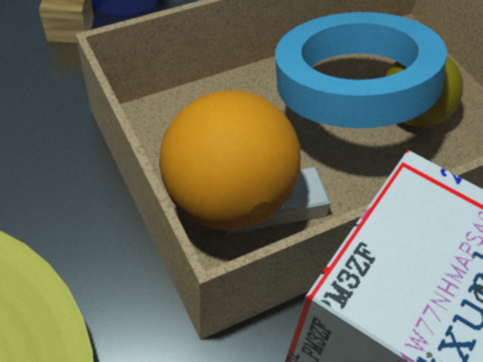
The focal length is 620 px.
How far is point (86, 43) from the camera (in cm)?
40.2
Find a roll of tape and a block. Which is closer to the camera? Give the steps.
Roll of tape: pixel (361, 95), depth: about 36.4 cm
Block: pixel (66, 19), depth: about 48.9 cm
Compare the depths: 36.4 < 48.9
Closer: roll of tape
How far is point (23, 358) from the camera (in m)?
0.35
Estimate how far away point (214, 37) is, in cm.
46.1
